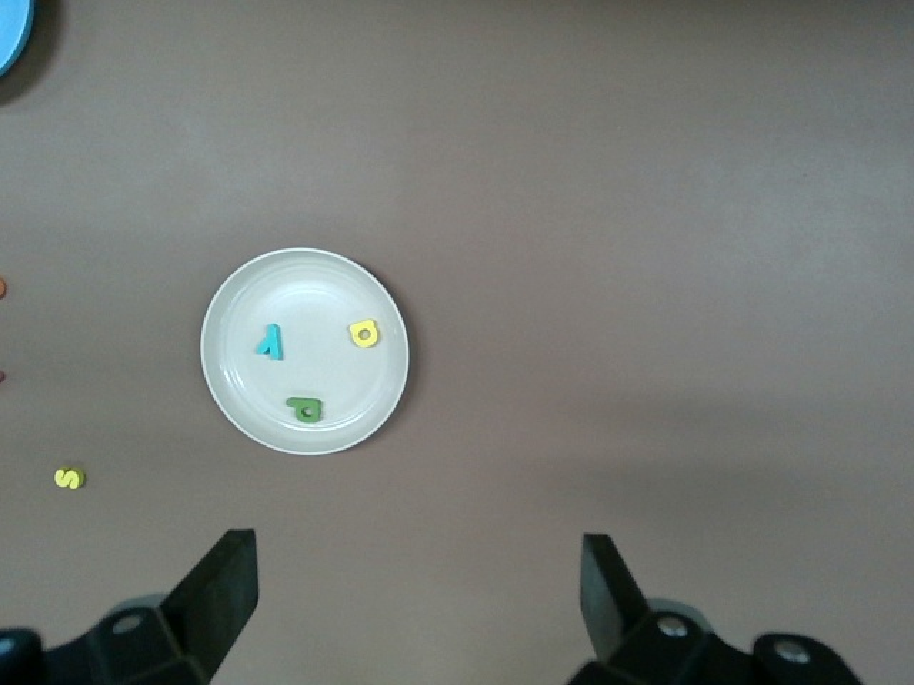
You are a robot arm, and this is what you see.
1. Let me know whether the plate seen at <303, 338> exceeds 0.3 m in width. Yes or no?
no
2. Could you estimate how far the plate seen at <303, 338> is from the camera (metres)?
0.539
